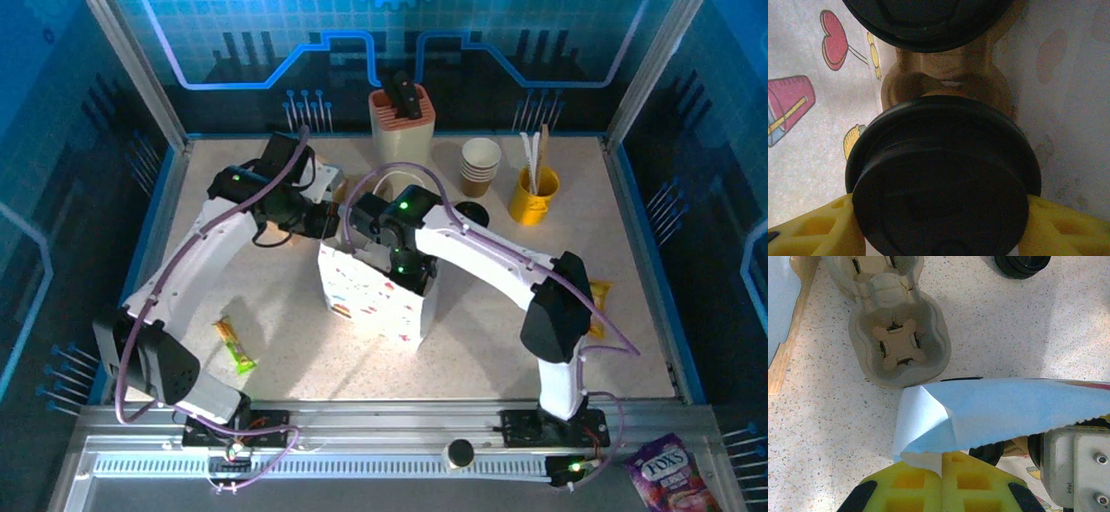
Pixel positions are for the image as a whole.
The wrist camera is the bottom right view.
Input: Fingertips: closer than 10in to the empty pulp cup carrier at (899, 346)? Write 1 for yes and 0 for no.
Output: 1
